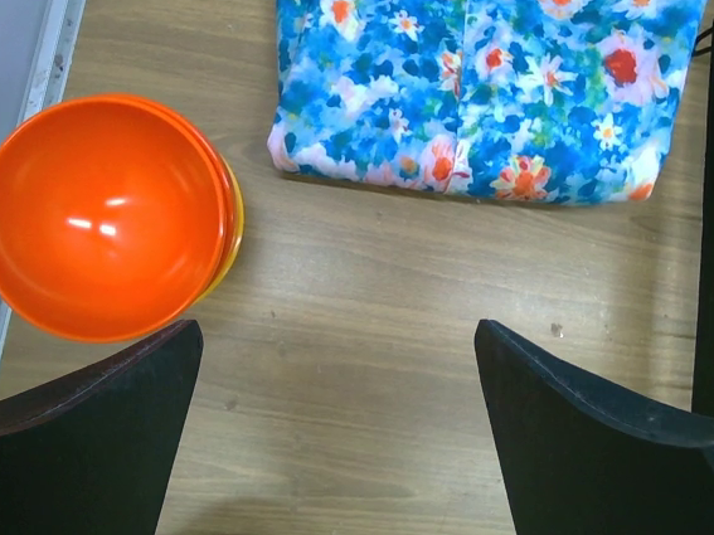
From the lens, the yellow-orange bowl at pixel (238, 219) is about 265 mm away.
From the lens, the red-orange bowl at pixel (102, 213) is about 246 mm away.
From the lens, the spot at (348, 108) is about 306 mm away.
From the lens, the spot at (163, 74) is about 330 mm away.
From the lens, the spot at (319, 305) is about 332 mm away.
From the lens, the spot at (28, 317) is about 218 mm away.
